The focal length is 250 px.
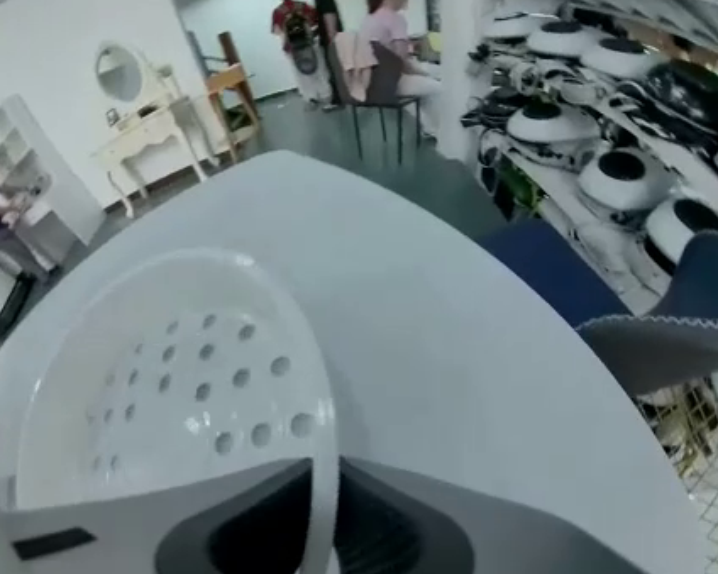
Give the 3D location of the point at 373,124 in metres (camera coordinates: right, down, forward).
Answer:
(0.166, -1.600, 2.396)

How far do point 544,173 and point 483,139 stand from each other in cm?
50.6

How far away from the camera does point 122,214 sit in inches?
87.01

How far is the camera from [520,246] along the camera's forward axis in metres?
0.592

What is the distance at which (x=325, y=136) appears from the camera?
2361 mm

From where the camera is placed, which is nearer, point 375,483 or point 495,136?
point 375,483

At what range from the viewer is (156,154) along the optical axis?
210.6 cm

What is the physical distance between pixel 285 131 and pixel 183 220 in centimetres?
298.2

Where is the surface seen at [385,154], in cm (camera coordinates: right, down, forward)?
(21.0, -100.8, 191.2)

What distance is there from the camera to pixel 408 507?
0.227 feet

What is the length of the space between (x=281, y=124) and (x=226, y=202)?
129.65 inches

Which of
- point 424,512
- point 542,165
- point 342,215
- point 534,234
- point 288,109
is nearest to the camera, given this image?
point 424,512

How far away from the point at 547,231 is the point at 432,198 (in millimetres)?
968

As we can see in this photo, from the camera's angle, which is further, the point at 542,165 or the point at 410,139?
the point at 410,139

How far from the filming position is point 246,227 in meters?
0.236

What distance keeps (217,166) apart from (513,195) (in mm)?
2524

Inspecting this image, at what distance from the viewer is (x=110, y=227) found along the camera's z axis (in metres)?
2.083

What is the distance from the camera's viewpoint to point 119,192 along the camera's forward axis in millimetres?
1877

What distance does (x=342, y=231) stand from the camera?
0.216 meters

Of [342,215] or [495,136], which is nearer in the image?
[342,215]

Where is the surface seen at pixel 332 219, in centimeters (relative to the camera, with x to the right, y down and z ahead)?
(-2.3, -6.1, 22.8)

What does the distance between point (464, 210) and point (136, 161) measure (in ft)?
10.157

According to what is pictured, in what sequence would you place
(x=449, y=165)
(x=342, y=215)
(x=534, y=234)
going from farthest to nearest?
(x=449, y=165), (x=534, y=234), (x=342, y=215)
